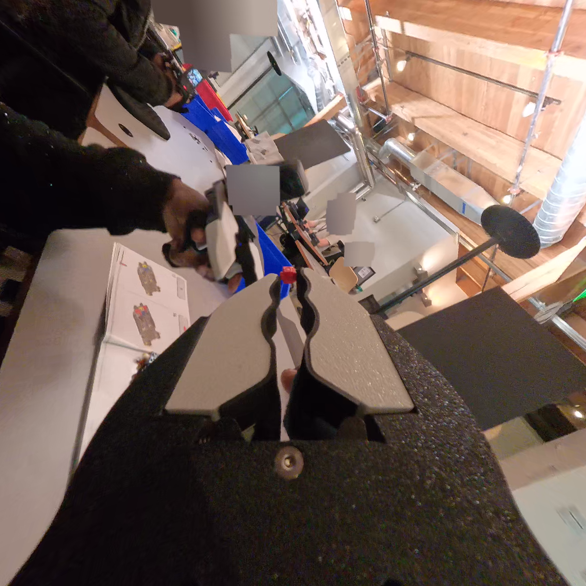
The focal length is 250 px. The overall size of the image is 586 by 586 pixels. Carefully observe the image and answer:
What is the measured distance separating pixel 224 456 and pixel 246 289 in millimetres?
70

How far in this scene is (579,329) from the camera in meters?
3.096

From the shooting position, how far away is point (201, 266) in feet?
0.913

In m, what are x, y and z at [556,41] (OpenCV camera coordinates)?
(1.736, -1.662, 1.622)

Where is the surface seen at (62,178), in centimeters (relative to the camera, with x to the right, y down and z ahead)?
(-24.1, -12.0, 25.7)

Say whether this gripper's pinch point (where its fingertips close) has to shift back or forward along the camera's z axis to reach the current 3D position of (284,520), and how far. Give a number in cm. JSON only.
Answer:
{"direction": "back", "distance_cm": 10.2}

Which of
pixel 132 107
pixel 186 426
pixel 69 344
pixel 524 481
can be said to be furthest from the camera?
pixel 524 481

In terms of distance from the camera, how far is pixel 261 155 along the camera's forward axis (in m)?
1.250

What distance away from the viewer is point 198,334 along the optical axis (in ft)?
0.283

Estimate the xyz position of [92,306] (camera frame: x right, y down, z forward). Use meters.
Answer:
(-0.242, 0.016, 0.297)

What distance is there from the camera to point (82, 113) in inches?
27.13

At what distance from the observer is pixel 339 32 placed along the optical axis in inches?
146.38

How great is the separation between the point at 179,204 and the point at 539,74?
3.738 metres

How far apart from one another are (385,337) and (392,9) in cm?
473.4

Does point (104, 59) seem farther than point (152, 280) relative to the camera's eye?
Yes

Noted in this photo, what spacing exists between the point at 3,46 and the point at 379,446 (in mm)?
997

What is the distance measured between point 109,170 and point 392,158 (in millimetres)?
5607

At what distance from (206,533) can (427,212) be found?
551.3 cm

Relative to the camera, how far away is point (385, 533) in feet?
0.134

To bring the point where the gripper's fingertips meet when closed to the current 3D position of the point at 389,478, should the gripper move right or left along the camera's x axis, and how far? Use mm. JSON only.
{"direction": "right", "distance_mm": 20}

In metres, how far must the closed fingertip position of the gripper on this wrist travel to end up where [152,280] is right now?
0.350

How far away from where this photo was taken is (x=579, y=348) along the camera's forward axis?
3295 millimetres

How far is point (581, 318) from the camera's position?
315.7cm

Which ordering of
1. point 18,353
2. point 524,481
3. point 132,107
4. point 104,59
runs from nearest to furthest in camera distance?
1. point 18,353
2. point 104,59
3. point 132,107
4. point 524,481

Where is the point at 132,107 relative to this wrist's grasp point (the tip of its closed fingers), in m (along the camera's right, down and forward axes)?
(-0.444, -0.506, 0.541)

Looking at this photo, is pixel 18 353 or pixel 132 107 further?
pixel 132 107

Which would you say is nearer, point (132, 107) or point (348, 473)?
point (348, 473)
